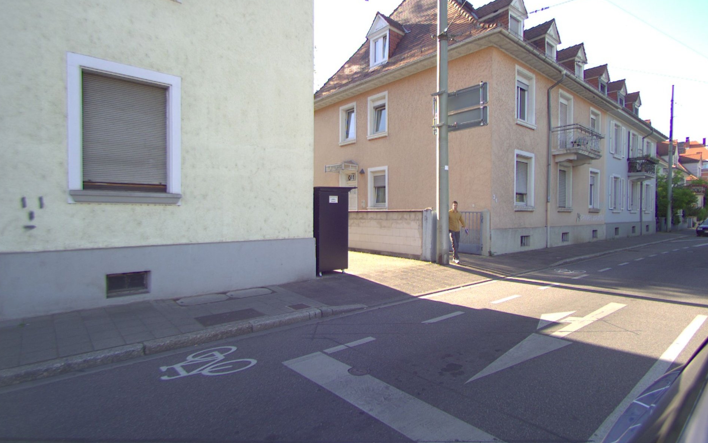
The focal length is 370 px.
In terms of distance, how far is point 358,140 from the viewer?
18.3 meters

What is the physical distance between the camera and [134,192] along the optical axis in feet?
18.7

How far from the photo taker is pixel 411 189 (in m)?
15.8

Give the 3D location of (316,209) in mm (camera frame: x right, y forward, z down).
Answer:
(-846, 8369, -262)

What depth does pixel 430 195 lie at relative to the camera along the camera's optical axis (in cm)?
1510

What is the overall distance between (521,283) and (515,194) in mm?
6737

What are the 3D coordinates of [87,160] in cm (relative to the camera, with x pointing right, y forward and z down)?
(-403, 553, -88)

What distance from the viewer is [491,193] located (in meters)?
13.1

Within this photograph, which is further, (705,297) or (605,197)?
(605,197)

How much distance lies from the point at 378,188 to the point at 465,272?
9029 millimetres

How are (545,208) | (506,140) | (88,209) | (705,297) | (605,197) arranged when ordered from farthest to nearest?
(605,197) > (545,208) > (506,140) > (705,297) > (88,209)

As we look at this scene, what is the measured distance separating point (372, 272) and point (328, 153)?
12444mm

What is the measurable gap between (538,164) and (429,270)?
8942 mm

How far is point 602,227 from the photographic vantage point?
20.7 meters

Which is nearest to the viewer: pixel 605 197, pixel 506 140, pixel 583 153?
pixel 506 140

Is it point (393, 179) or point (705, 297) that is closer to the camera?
point (705, 297)

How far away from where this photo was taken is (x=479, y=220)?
13459 millimetres

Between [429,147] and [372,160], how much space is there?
329 cm

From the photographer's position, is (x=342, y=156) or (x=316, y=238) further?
(x=342, y=156)

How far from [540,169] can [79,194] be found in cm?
1566

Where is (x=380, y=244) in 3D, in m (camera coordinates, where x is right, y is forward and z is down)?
(0.91, 12.43, 0.72)

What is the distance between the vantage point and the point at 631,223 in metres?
24.5

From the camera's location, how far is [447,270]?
9.47 meters
